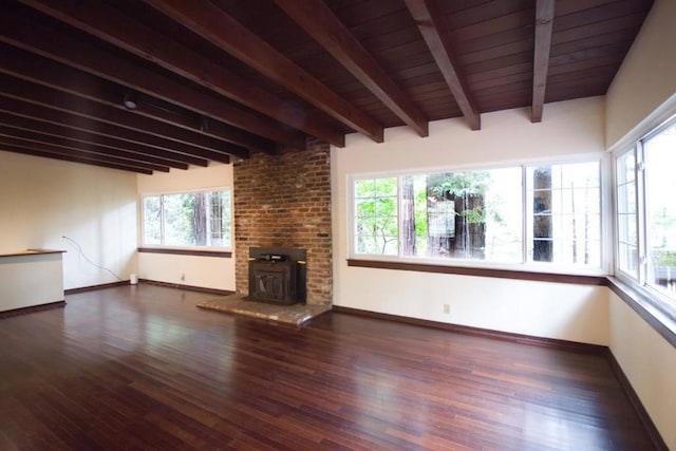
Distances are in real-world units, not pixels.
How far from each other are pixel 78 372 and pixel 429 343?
10.9 feet

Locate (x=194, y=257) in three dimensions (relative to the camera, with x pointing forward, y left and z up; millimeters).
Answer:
(6105, 2772, -614)

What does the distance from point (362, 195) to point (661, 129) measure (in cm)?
305

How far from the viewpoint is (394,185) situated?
14.1ft

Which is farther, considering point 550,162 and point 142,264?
point 142,264

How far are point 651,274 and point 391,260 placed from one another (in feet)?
8.21

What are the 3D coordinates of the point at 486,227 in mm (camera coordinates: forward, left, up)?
(3723, -1753, -25)

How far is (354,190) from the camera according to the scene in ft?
15.1

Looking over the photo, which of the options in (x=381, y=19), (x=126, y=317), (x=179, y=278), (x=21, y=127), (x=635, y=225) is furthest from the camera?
(x=179, y=278)

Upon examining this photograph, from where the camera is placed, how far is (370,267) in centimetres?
436

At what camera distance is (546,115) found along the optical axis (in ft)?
10.9

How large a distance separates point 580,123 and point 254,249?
15.0ft

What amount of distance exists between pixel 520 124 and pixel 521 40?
146 centimetres

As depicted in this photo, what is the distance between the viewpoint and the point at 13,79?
109 inches

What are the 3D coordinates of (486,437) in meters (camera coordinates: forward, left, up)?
(1.94, -0.91, -1.30)

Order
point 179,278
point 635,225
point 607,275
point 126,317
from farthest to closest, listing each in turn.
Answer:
point 179,278 → point 126,317 → point 607,275 → point 635,225

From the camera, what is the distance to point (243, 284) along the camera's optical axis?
5.44 m

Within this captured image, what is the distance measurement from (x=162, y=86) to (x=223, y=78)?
61cm

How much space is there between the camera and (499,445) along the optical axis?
187cm

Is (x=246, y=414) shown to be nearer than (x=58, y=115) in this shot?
Yes

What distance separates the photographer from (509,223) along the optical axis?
360 centimetres

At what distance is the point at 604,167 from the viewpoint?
10.2 feet

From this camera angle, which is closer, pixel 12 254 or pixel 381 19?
pixel 381 19
